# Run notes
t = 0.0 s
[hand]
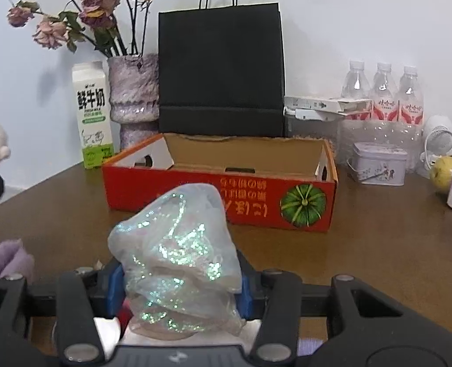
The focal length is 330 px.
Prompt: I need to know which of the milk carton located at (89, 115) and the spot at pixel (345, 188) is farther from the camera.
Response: The milk carton located at (89, 115)

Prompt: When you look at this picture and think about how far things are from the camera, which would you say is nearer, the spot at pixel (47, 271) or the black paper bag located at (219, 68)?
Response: The spot at pixel (47, 271)

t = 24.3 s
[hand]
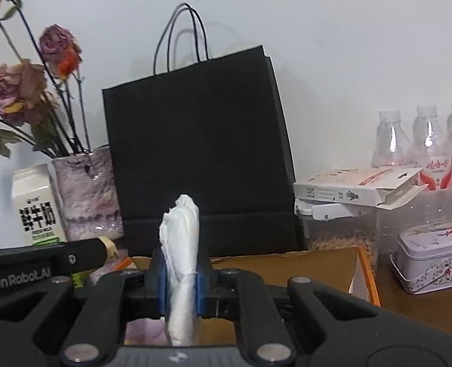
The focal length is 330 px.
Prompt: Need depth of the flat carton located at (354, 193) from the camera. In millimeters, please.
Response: Roughly 356 millimeters

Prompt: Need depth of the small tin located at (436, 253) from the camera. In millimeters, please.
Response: Roughly 336 millimeters

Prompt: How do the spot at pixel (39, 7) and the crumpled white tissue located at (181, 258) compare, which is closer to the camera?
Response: The crumpled white tissue located at (181, 258)

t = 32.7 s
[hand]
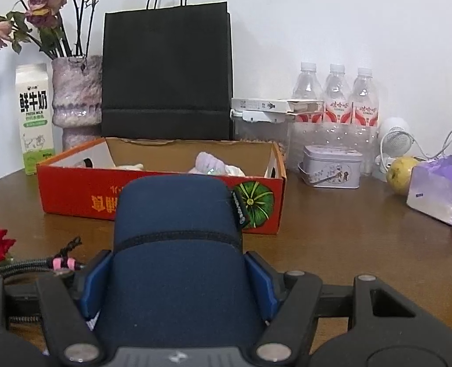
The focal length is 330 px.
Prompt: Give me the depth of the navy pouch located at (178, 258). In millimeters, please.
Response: Roughly 119 millimeters

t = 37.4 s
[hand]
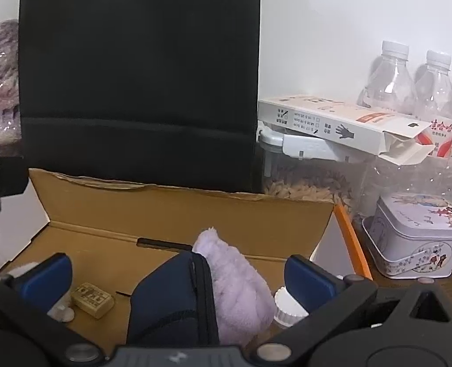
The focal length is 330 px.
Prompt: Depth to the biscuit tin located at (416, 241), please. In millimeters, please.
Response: Roughly 275 millimeters

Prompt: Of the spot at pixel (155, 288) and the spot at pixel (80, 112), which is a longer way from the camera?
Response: The spot at pixel (80, 112)

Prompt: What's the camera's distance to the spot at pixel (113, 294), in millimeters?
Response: Roughly 259 millimeters

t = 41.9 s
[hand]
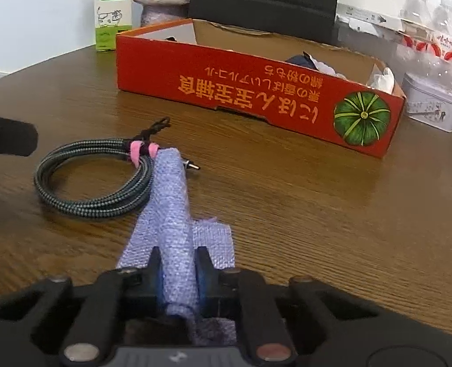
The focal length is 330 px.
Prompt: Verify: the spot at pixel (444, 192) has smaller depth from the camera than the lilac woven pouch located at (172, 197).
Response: No

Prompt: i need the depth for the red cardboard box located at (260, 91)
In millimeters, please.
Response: Roughly 325 millimeters

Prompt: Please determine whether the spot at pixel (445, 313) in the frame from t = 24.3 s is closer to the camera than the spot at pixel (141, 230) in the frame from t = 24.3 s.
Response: Yes

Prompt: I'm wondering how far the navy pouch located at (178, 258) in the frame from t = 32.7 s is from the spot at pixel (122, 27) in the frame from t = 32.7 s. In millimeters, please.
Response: Roughly 573 millimeters

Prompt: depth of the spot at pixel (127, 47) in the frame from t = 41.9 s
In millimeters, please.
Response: Roughly 341 millimeters

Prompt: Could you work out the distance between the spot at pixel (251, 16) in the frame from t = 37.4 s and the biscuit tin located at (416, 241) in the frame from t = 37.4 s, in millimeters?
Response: Roughly 251 millimeters

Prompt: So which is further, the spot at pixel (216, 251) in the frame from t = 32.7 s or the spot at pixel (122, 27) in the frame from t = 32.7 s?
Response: The spot at pixel (122, 27) in the frame from t = 32.7 s

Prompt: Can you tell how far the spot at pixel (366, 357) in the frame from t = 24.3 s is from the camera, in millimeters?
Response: Roughly 53 millimeters

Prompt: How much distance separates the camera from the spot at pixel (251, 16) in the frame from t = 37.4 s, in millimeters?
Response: Roughly 232 millimeters

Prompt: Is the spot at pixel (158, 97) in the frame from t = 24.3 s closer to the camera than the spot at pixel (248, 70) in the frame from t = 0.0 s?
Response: Yes

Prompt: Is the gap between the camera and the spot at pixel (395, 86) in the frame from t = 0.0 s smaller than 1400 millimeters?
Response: Yes

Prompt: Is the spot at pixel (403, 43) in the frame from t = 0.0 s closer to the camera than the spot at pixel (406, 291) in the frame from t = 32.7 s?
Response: No

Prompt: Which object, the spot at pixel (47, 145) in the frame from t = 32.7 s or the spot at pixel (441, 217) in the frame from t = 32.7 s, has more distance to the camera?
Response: The spot at pixel (47, 145) in the frame from t = 32.7 s

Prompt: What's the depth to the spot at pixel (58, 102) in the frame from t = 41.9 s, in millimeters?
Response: Roughly 338 millimeters

